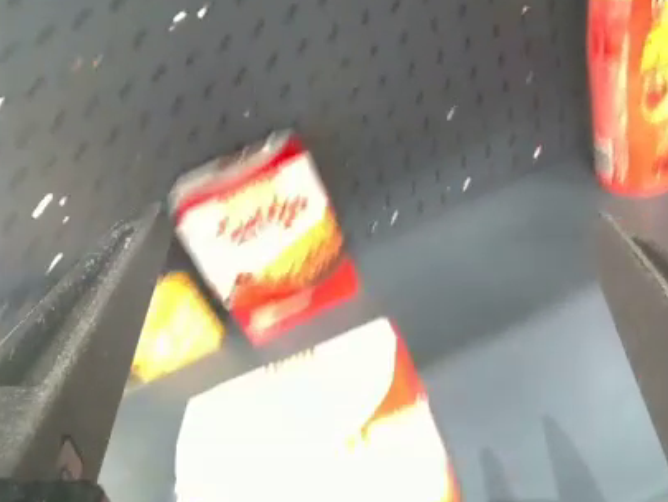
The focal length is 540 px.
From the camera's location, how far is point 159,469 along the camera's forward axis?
38.5 centimetres

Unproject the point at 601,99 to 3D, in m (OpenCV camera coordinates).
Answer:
(0.204, -0.115, 0.411)

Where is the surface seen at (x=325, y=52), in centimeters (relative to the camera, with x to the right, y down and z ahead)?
(-0.6, -14.5, 39.5)

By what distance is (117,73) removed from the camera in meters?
0.359

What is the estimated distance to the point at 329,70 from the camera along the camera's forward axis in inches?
15.84

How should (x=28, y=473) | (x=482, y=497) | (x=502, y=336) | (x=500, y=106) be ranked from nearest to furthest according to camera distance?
(x=28, y=473) → (x=482, y=497) → (x=502, y=336) → (x=500, y=106)

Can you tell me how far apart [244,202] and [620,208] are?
0.303 meters

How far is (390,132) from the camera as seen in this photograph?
44.6cm

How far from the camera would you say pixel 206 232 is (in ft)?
1.267

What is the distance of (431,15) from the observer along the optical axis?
40.3 centimetres

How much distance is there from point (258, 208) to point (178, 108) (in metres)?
0.091

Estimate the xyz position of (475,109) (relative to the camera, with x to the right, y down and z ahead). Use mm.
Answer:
(120, -119, 458)

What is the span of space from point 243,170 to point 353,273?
0.127 metres

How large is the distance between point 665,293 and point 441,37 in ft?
1.206

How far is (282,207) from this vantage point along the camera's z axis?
1.291 feet

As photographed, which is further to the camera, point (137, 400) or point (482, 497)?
point (137, 400)

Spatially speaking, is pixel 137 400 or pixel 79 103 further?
pixel 137 400

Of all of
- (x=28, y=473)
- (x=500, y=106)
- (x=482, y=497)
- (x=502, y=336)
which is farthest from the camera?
(x=500, y=106)

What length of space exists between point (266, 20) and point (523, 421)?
1.021ft

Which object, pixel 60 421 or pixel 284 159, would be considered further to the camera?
pixel 284 159

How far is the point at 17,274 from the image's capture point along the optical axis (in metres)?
0.413

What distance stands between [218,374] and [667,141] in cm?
39.5

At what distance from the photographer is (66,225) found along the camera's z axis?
1.329 ft
